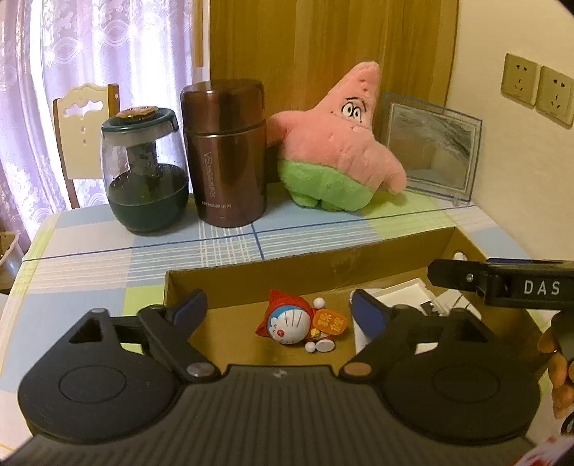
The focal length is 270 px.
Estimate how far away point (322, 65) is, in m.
0.373
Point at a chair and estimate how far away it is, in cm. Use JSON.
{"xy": [83, 129], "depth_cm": 77.6}
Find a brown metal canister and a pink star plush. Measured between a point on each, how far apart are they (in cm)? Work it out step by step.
Brown metal canister: pixel (225, 157), depth ≈ 32.1 cm
Pink star plush: pixel (337, 143), depth ≈ 33.5 cm
Gap across the image ≈ 14.4 cm
Depth gap = 33.5 − 32.1 = 1.4 cm
Straight-line distance = √(gap across the image² + depth gap²) = √(14.4² + 1.4²) = 14.5 cm
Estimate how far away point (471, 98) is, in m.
0.405
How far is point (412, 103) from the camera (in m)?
0.418
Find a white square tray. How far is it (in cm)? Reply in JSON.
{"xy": [405, 293], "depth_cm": 24.6}
